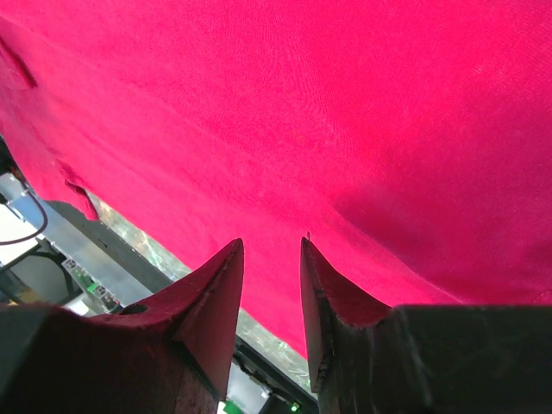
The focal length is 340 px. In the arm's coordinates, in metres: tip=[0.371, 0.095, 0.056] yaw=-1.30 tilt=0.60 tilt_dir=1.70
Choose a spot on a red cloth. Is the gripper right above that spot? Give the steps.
Red cloth: pixel (380, 127)
Going straight down, the gripper lands at: (317, 195)
Offset right in the picture ≈ 0.024 m
Offset up in the picture ≈ 0.049 m
Picture right, in the arm's axes = (cos(yaw), sin(yaw)) = (cos(-1.30), sin(-1.30)) = (0.267, -0.964)
Picture up, in the arm's axes = (-sin(yaw), cos(yaw)) = (0.964, 0.267)
Move = offset right × picture right + offset up × picture up = 0.024 × (0.267, -0.964) + 0.049 × (0.964, 0.267) = (0.054, -0.010) m
Goal = tip + move = (0.371, 0.095) + (0.054, -0.010) = (0.425, 0.085) m
Length of the move = √(0.054² + (-0.010)²) = 0.055 m
Lined up (within 0.02 m)? 0.055 ≥ 0.02, so no
